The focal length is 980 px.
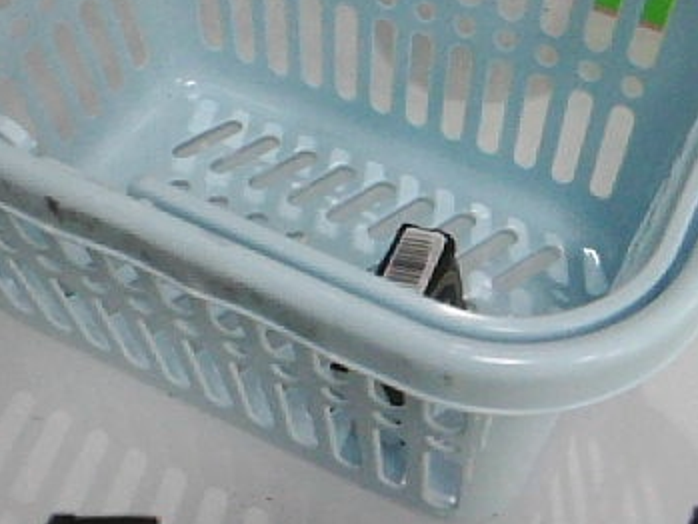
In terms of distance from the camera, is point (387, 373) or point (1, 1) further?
point (1, 1)

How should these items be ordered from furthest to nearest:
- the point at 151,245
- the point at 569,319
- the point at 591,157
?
1. the point at 591,157
2. the point at 151,245
3. the point at 569,319

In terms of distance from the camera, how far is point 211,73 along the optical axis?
0.52 metres

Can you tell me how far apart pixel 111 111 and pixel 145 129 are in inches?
0.81

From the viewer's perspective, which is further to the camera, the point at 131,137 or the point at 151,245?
the point at 131,137

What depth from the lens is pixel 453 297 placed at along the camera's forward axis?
0.41 meters

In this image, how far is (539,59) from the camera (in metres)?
0.41

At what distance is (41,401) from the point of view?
0.43m

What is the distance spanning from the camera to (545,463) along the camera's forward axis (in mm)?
403

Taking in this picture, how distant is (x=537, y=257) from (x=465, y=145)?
0.06m

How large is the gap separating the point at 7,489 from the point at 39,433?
26 mm

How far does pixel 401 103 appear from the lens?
472 millimetres

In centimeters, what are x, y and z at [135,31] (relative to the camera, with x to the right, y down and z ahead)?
(-10.4, -11.3, 49.9)

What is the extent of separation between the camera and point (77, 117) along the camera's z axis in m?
0.47

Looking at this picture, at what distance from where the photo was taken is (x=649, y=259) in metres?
0.24

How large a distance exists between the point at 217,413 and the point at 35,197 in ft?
0.58

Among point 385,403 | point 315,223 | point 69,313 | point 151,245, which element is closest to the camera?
point 151,245

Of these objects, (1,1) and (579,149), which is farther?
(579,149)

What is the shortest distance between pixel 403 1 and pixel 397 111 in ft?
0.20

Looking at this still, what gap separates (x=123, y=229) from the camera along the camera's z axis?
246 mm

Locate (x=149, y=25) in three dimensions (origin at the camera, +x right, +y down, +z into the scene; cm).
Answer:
(-9.6, -11.4, 49.0)

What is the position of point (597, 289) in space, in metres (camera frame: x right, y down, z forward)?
(0.113, 0.012, 0.444)

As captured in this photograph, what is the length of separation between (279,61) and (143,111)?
73 mm
